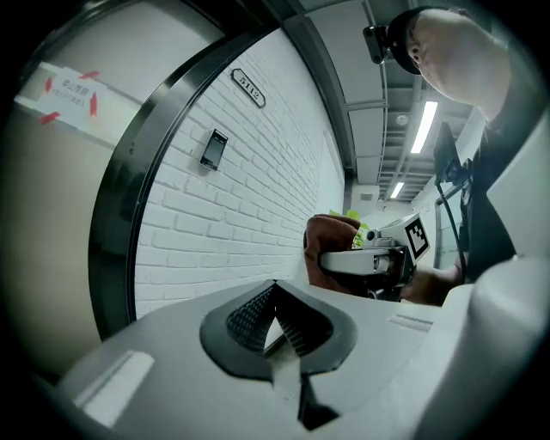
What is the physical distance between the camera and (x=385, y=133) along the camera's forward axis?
63.14 inches

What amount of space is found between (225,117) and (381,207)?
19.152 ft

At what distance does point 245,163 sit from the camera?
58.7 cm

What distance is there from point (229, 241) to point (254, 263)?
231 mm

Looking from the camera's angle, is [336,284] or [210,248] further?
[210,248]

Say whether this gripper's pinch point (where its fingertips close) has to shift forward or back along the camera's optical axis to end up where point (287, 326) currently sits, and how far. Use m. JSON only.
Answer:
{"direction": "back", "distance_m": 0.023}

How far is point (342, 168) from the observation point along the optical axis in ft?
10.481

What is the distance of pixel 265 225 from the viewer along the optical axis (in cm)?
75.5

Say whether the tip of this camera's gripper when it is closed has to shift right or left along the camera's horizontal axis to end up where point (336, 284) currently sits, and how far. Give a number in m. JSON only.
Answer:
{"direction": "right", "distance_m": 0.077}

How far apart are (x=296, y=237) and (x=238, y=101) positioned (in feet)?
3.358

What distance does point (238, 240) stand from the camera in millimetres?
602

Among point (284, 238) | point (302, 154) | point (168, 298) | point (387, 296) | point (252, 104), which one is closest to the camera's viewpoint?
point (387, 296)

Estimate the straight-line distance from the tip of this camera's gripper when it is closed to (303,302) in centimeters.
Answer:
3.7

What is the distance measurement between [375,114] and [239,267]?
2.547m

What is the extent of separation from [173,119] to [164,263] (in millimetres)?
456

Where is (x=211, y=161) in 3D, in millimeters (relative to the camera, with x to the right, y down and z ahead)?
(-233, -210, 423)

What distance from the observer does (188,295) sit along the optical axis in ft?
1.337

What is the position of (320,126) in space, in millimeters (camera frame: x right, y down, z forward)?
(629, -1295, 1530)

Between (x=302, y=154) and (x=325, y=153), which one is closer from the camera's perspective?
(x=302, y=154)

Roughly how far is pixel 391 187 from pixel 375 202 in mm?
903

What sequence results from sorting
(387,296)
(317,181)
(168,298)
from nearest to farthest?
(387,296)
(168,298)
(317,181)

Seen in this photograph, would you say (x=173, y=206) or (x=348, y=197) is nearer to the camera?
(x=173, y=206)

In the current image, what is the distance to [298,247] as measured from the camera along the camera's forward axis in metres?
1.176

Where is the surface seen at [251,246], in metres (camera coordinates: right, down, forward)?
(-0.130, 0.143, 0.676)

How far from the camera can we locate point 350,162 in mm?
3264

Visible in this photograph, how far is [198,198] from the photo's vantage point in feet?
1.406

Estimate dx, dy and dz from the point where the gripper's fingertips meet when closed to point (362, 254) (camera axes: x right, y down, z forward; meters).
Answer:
(0.105, -0.007, 0.038)
